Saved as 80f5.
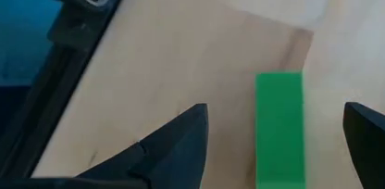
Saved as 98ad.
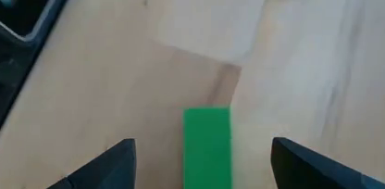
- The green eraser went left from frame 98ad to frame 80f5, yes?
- No.
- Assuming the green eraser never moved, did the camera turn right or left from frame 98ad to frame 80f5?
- Left.
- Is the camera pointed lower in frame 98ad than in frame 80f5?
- No.
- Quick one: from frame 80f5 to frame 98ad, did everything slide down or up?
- Down.
